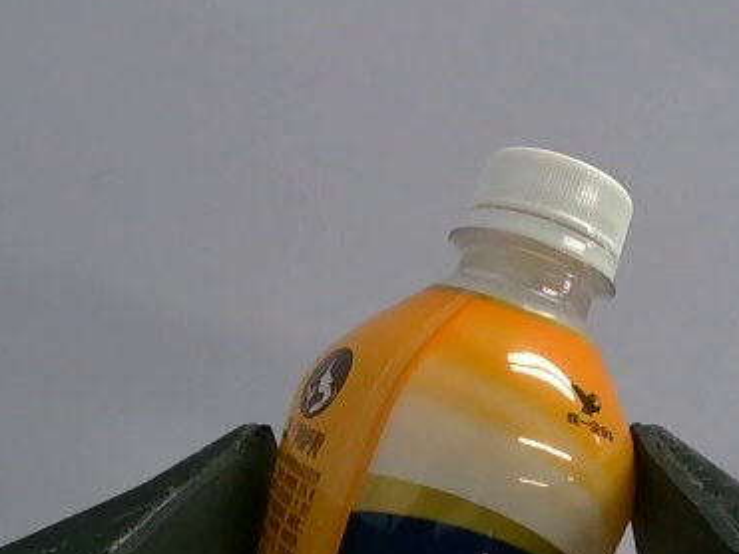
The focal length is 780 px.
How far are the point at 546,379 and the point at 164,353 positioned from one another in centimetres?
41.6

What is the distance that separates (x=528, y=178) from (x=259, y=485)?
7.1 cm

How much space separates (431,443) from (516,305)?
0.031 metres

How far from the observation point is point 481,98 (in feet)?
1.542

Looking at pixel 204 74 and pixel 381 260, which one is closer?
pixel 204 74

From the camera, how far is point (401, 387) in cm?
11.0

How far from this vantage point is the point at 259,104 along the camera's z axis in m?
0.454

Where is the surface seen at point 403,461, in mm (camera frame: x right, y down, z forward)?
(5, 25, 106)

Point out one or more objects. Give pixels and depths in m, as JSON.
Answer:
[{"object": "orange bottle", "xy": [435, 461], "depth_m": 0.105}]

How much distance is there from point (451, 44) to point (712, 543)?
1.320 ft

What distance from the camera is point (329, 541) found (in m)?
0.107

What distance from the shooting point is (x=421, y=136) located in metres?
0.474

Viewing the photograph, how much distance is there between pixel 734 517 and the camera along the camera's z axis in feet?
0.291

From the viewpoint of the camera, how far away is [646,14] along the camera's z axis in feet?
1.525

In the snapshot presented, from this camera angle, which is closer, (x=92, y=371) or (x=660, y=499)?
(x=660, y=499)

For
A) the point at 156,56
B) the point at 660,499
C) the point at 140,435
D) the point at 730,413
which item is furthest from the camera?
the point at 730,413

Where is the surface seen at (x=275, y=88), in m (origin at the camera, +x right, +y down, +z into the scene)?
(-0.050, -0.103, 0.452)

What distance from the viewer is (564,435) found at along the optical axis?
11.1 centimetres
